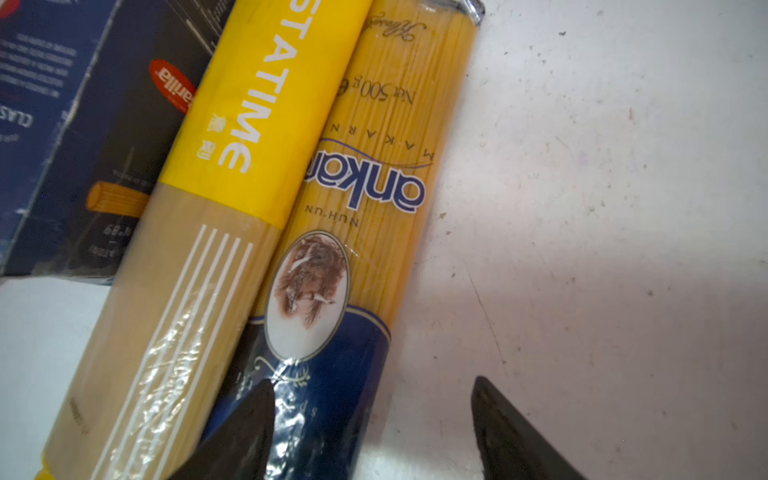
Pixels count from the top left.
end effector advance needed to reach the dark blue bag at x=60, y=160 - 4.3 cm
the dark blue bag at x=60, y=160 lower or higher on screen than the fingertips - Higher
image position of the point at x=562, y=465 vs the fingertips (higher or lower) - Lower
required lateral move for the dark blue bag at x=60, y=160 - Left
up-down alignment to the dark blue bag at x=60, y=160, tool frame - 6.7 cm up
